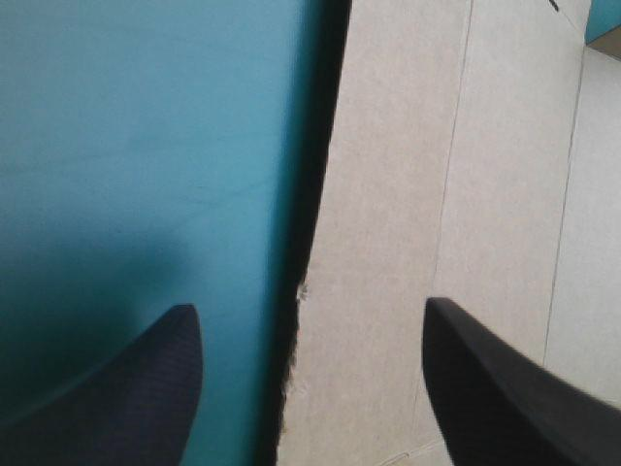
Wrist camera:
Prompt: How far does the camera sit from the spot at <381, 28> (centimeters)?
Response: 20.3 centimeters

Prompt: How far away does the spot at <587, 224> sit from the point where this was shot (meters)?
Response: 0.378 meters

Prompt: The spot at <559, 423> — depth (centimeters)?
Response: 6.6 centimeters

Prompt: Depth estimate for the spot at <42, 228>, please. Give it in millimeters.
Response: 116 millimeters

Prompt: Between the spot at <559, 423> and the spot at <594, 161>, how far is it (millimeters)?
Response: 375 millimeters

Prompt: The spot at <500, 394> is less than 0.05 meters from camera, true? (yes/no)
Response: No

